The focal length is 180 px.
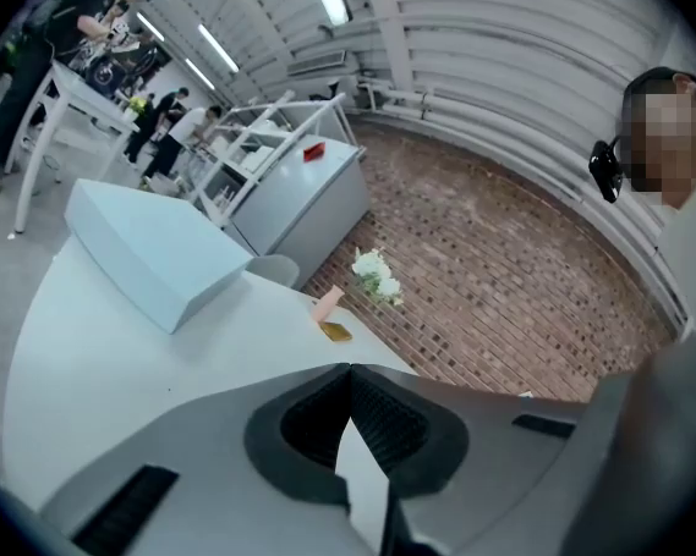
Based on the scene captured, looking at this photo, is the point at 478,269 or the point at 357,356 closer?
the point at 357,356

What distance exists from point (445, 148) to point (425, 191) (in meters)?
0.595

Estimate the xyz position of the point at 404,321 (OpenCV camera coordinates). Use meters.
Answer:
(0.382, 0.301, 1.216)

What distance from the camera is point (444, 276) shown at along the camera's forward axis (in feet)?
3.923

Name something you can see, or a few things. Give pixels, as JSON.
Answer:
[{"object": "pale grey box", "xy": [154, 251]}]

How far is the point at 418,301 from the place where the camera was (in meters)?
1.217

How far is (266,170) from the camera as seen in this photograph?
1154mm

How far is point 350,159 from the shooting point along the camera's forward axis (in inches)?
38.07

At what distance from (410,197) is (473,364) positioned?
134.0 cm

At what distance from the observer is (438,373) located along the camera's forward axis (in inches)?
41.48

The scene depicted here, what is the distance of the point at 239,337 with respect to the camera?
26.8 cm

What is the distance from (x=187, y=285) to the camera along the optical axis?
0.586ft

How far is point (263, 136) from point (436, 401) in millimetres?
2082

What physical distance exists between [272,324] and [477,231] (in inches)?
56.87

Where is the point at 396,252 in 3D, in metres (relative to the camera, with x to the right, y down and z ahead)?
(0.368, -0.193, 1.356)

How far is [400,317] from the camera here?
123.2 cm

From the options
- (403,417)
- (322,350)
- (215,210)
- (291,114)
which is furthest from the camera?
(291,114)

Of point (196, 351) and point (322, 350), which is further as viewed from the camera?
point (322, 350)
